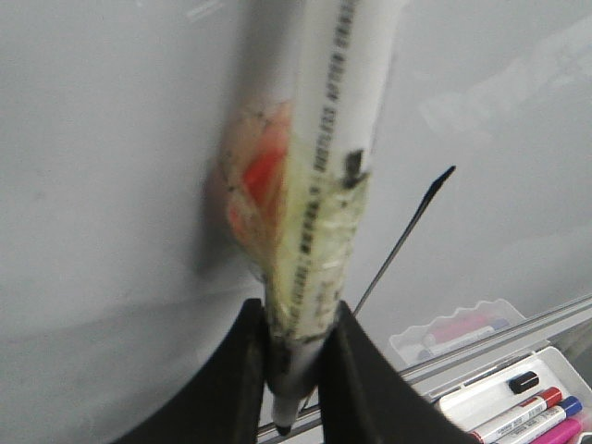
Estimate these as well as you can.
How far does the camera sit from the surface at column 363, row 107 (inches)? 2.8 in
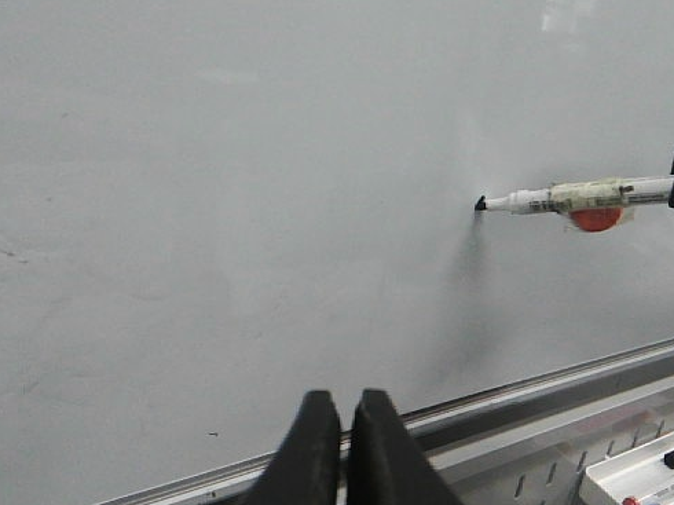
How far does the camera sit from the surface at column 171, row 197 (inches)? 12.0 in
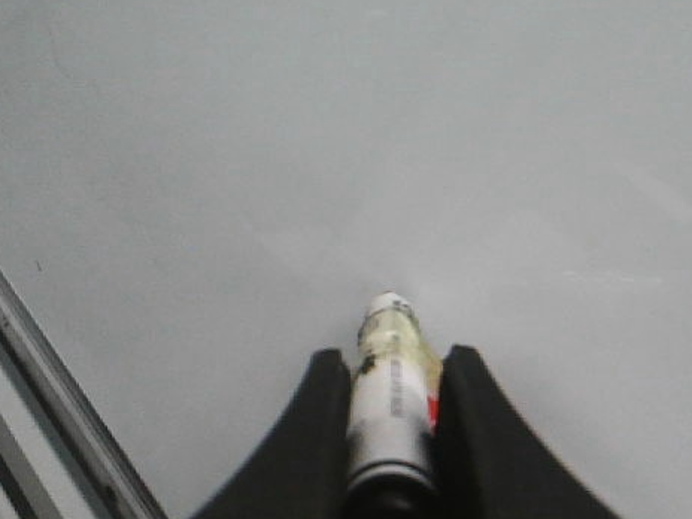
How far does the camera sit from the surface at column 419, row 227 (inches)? 8.9 in
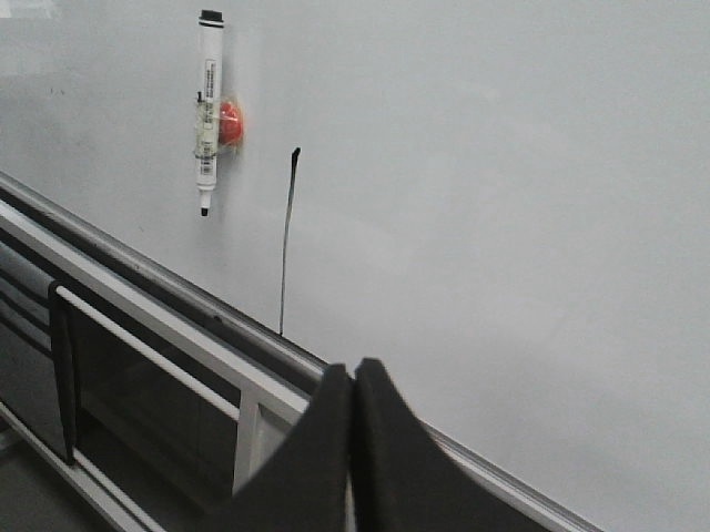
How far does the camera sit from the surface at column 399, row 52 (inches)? 11.8 in
